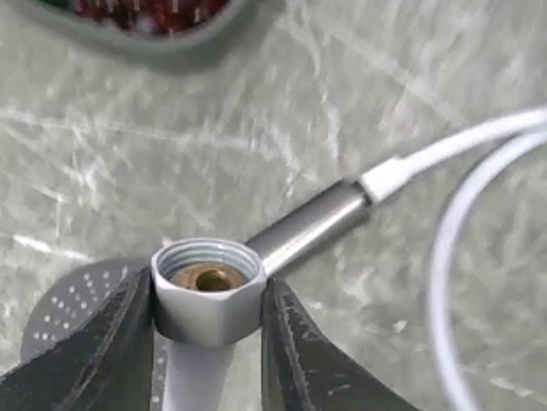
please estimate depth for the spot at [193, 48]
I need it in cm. 48.9cm
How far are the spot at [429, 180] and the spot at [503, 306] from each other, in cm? 10.0cm
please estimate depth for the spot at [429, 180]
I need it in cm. 49.5cm
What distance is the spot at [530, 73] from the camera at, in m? 0.520m
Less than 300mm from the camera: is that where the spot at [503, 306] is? No
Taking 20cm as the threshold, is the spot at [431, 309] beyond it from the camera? Yes
